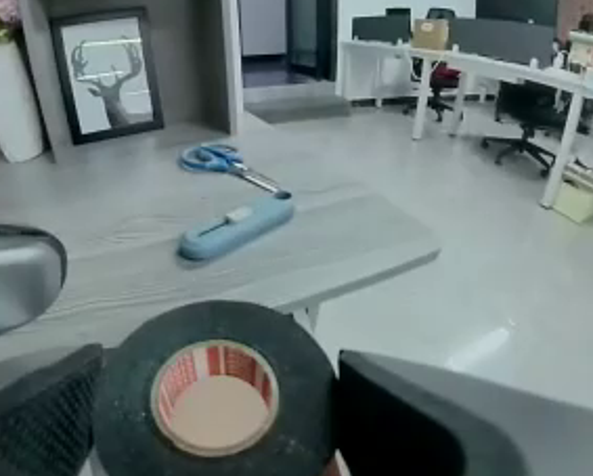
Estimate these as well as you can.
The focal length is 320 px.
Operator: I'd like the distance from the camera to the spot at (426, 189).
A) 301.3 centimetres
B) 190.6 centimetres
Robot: B
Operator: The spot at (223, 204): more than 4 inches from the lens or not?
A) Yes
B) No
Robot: A
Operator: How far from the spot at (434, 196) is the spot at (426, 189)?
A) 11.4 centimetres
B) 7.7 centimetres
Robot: B
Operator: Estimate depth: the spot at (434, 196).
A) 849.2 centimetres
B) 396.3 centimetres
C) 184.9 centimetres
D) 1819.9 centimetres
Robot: C
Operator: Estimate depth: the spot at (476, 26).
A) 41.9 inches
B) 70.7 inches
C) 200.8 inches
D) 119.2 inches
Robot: B
